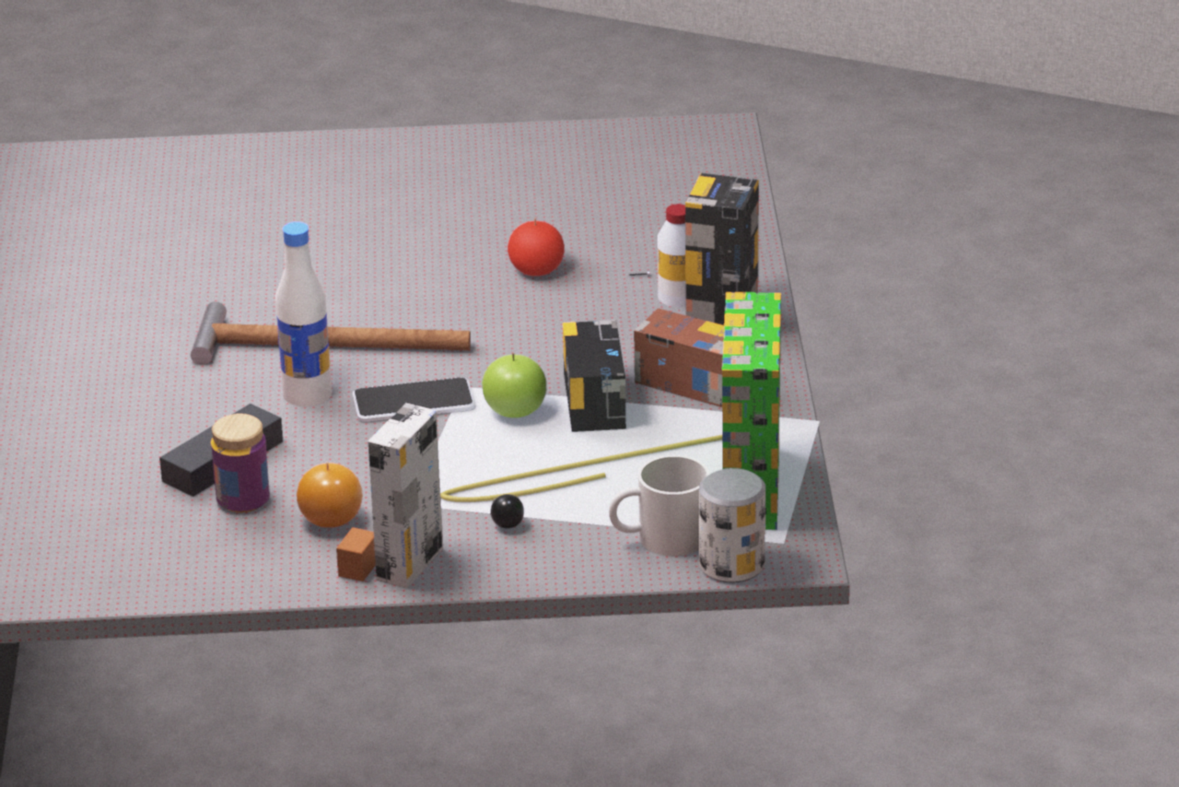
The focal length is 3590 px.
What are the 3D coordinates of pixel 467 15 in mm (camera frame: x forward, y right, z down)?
(6679, -227, -704)

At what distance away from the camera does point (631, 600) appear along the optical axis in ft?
13.15

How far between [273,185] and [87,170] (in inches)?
10.30

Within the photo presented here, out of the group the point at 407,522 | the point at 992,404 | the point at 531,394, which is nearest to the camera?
the point at 407,522

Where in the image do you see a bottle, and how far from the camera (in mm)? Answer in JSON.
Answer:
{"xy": [672, 257], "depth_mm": 4496}

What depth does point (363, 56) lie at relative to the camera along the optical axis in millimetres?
6541

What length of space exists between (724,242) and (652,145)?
0.55m

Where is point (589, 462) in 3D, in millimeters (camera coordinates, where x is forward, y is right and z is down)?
(4223, 1, 81)

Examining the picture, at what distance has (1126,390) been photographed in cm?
552.3

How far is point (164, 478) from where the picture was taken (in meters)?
4.21

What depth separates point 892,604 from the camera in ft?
16.59

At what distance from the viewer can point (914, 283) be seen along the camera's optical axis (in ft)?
19.07

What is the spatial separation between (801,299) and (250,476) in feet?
5.97

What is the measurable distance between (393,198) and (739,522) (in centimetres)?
100.6

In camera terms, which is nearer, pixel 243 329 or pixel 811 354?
pixel 243 329

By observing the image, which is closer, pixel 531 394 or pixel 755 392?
pixel 755 392

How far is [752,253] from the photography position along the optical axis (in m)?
4.43

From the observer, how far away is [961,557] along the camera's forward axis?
16.890ft
